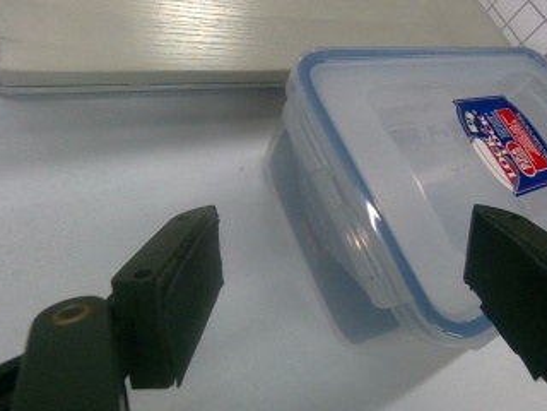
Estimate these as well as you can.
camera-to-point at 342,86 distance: 147 millimeters
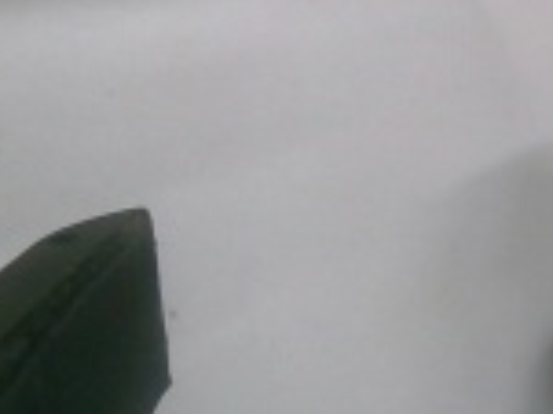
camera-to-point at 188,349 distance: 181 millimeters
